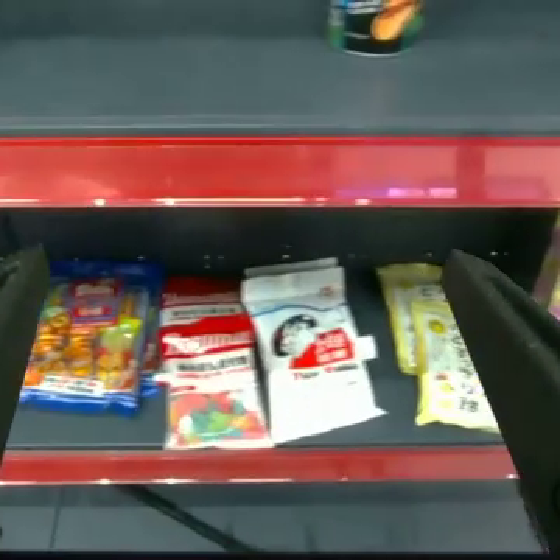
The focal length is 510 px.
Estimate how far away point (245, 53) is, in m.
0.373
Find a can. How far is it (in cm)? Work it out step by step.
Location: (375, 25)
Edge pixels: (329, 28), (419, 28)
Span in the image = 419 − 329 = 90 px
True span ≈ 6.3 cm
Distance from the camera = focal length × true span / span in the image = 510 × 6.3 / 90 = 35.7 cm
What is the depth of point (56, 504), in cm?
93.7
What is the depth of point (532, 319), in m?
0.104
